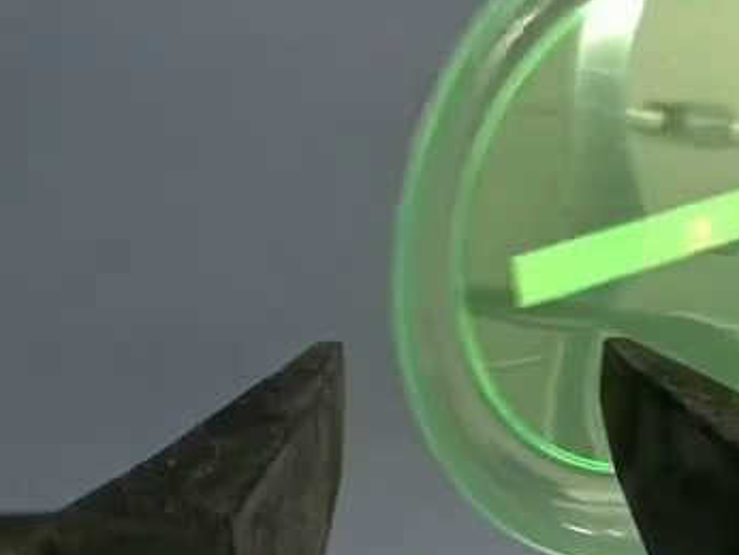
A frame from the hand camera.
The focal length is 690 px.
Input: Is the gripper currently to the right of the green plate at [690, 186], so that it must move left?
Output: No.
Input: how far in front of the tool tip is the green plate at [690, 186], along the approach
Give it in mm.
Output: The forward distance from the fingertips along the gripper's pointing direction to the green plate at [690, 186] is 62 mm.
